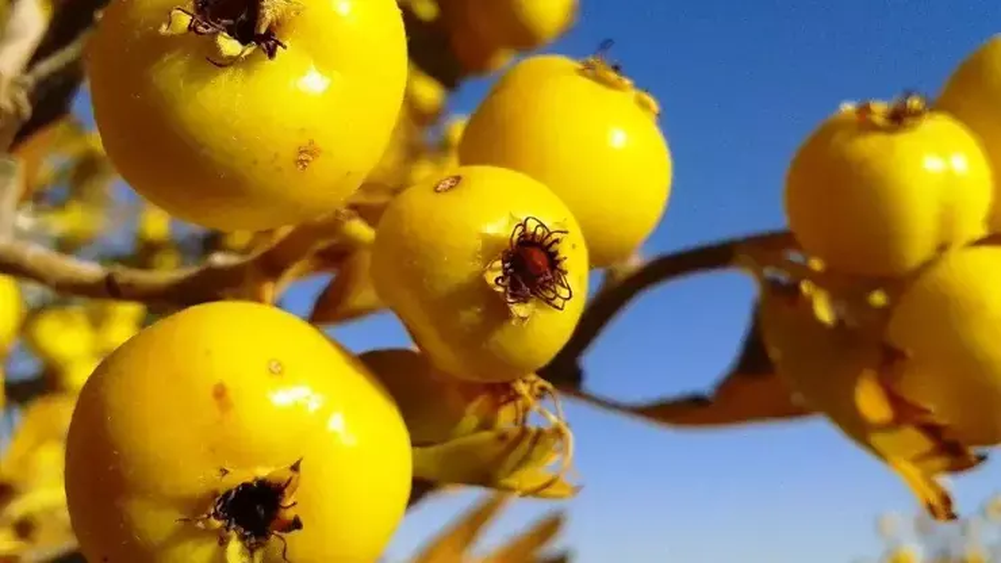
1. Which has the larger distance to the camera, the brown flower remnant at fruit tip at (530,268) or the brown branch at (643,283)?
the brown branch
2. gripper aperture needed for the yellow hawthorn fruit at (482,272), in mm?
17 millimetres
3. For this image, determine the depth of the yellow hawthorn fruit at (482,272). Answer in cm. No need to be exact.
14 centimetres
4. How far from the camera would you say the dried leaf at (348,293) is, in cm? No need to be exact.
16 centimetres
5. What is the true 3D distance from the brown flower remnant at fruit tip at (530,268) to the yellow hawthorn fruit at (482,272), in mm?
4 millimetres
